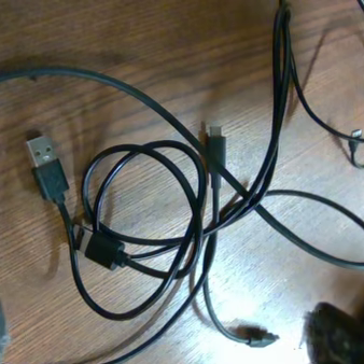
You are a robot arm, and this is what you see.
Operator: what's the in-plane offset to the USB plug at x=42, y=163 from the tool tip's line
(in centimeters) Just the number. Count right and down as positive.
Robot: -5.7, -1.3
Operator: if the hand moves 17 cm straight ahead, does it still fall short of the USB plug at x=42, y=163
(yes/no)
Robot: no
